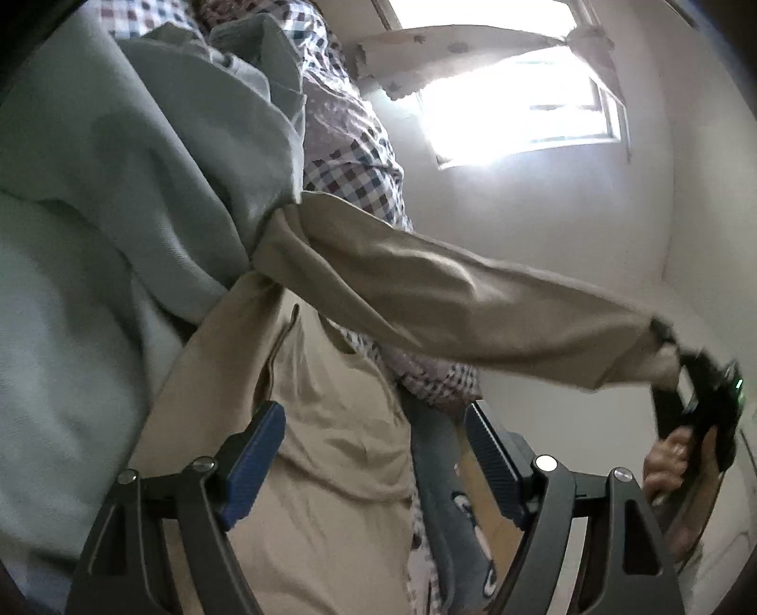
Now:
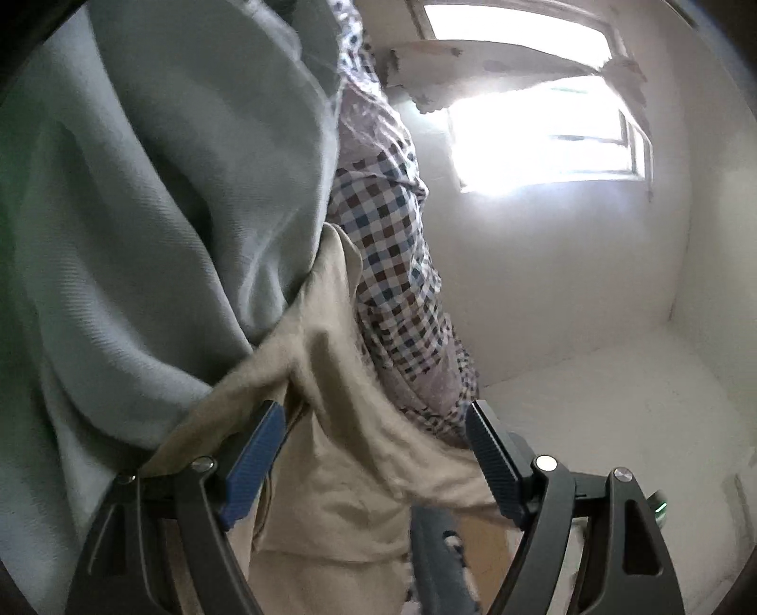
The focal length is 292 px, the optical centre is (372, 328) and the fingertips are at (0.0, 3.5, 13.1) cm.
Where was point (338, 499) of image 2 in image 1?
[339, 436]
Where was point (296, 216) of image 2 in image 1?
[279, 197]
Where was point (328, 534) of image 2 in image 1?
[330, 464]
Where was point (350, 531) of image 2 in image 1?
[352, 466]
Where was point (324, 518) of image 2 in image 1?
[325, 448]
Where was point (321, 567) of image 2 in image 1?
[324, 490]
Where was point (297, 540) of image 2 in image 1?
[297, 453]
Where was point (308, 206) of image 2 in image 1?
[286, 191]
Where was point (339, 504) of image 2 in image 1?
[339, 440]
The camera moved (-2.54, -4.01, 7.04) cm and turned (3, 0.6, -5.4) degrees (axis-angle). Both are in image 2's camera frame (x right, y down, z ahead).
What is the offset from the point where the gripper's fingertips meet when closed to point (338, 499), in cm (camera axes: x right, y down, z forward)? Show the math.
Match in image 1: (339, 436)
Lens distortion: too large to triangulate
Estimated depth ≈ 29.3 cm
Right of the camera ≈ -3.9 cm
Down from the camera ≈ 19.7 cm
From the fingertips = (right, down, depth) − fingertips = (-3.9, 19.7, 29.3) − (0.0, 3.5, 13.1) = (-3.9, 16.2, 16.2) cm
Between the fingers? no
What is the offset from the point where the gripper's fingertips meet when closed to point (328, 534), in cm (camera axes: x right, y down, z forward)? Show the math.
Match in image 1: (330, 464)
Lens distortion: too large to triangulate
Estimated depth ≈ 25.1 cm
Right of the camera ≈ -4.7 cm
Down from the camera ≈ 21.9 cm
From the fingertips = (right, down, depth) − fingertips = (-4.7, 21.9, 25.1) − (0.0, 3.5, 13.1) = (-4.7, 18.4, 12.0) cm
Between the fingers? no
